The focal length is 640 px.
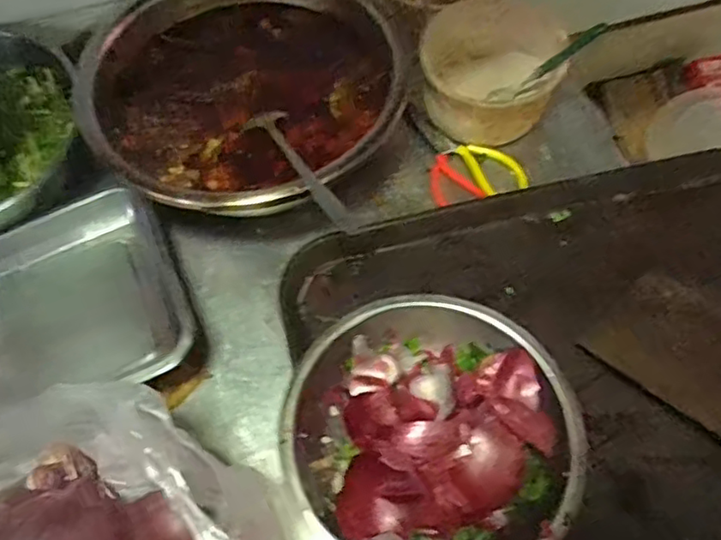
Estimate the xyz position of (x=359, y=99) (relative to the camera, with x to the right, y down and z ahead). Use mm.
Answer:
(-2, -187, 715)

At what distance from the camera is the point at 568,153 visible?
2.521 feet

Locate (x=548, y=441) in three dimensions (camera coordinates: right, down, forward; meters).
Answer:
(0.151, 0.139, 0.528)

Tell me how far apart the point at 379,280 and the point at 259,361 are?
14.9cm

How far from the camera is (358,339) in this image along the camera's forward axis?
0.583 meters

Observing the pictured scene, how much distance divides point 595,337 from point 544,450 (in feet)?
0.477

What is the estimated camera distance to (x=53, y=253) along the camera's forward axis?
26.74 inches

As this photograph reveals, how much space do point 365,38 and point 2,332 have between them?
1.663 feet

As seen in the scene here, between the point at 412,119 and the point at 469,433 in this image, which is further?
the point at 412,119

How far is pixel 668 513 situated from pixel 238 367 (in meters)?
0.407

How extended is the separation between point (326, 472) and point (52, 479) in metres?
0.297

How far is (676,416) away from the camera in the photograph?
0.582 m

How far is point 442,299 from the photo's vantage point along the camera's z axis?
0.588 m

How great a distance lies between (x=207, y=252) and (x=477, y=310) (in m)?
0.299

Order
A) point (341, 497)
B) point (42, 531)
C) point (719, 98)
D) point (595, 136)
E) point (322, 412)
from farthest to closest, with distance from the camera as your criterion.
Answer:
1. point (719, 98)
2. point (595, 136)
3. point (322, 412)
4. point (341, 497)
5. point (42, 531)

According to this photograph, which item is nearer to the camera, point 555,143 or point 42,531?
point 42,531

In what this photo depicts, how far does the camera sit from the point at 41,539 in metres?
0.299

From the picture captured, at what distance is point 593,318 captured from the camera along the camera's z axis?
24.61 inches

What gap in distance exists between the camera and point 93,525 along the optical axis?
31.3 cm

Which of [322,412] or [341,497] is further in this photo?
[322,412]

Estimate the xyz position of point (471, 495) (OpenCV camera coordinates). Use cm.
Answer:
(8.9, 18.3, 52.4)

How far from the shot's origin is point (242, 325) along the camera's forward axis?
65.4cm

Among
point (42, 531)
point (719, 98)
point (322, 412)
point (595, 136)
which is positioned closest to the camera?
point (42, 531)
